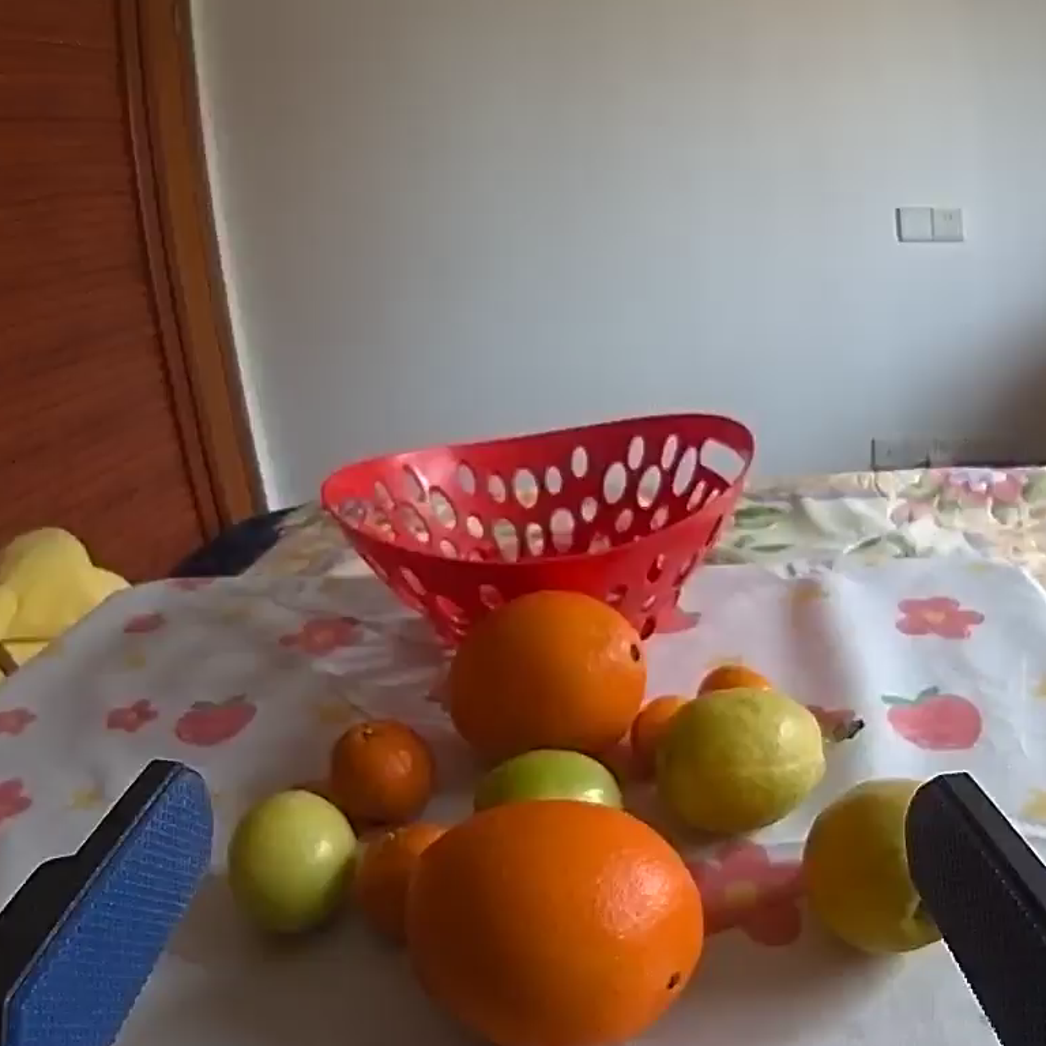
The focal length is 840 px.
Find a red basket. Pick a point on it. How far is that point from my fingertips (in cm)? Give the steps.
Where the fingertips would meet: at (565, 757), depth ≈ 12.9 cm
Red basket: at (616, 507), depth ≈ 57.1 cm
Forward = object depth - fingertip depth = 57.1 - 12.9 = 44.2 cm
Right of the fingertips ≈ 3.8 cm
Down from the fingertips ≈ -5.0 cm
Total distance = sqrt(forward^2 + right^2 + down^2) = sqrt(44.2^2 + 3.8^2 + (-5.0)^2) = 44.6 cm
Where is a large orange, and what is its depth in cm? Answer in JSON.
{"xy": [555, 920], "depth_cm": 19.7}
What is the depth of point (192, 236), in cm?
212.5
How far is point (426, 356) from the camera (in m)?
2.281
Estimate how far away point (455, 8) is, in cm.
189.1
